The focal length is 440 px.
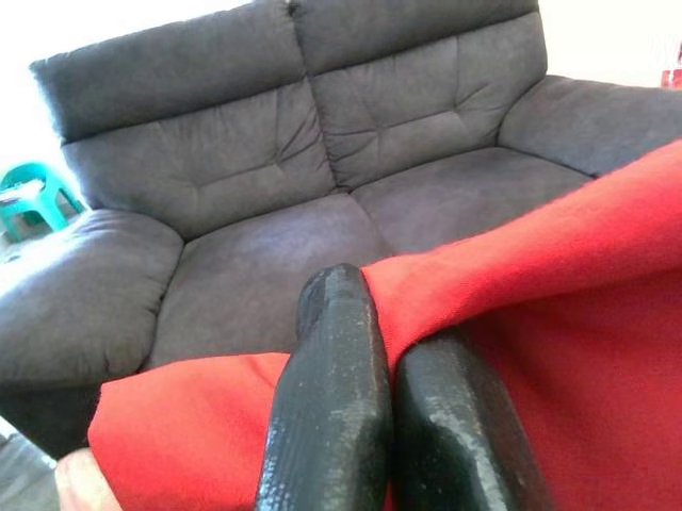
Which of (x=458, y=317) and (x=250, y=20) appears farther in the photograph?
(x=250, y=20)

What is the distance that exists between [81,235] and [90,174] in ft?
0.573

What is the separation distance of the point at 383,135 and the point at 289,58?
0.295 metres

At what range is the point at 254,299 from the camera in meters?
0.784

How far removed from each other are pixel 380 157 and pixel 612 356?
1.062 m

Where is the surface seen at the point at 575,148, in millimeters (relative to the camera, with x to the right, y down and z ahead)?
(492, -222, 914)

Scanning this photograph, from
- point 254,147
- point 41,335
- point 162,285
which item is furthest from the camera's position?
point 254,147

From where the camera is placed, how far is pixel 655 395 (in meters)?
0.076

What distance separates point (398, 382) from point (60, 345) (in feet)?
2.487

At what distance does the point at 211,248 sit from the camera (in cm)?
97.3

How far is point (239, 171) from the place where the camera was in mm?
1067

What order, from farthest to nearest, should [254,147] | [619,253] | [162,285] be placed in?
[254,147]
[162,285]
[619,253]

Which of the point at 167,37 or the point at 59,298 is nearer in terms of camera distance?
the point at 59,298

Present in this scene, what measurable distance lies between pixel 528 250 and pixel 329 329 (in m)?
0.032

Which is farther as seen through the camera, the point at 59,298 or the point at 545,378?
the point at 59,298

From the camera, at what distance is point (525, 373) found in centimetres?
8.0

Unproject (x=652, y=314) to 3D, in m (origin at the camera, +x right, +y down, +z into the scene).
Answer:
(0.052, 0.010, 0.073)

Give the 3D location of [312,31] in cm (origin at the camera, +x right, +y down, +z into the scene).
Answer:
(-7.4, -53.3, 104.0)

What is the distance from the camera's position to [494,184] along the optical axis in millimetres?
899

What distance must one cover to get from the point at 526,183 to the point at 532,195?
41 mm

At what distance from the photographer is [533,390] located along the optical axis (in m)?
0.080

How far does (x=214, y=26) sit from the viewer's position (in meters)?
0.999

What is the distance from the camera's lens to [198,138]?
1047 mm
